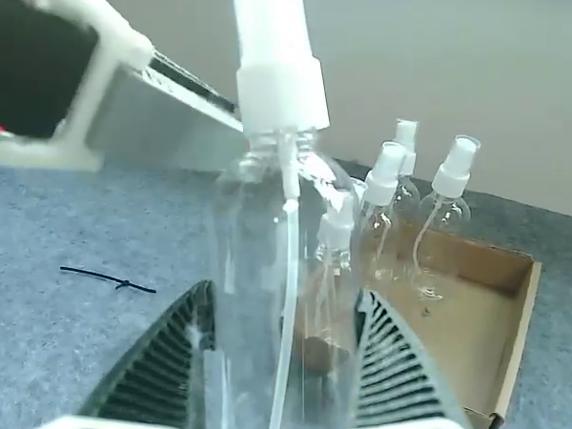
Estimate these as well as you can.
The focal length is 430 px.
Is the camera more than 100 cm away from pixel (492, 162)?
Nope.

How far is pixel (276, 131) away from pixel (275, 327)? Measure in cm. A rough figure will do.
5

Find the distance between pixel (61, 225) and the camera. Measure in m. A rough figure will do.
0.47

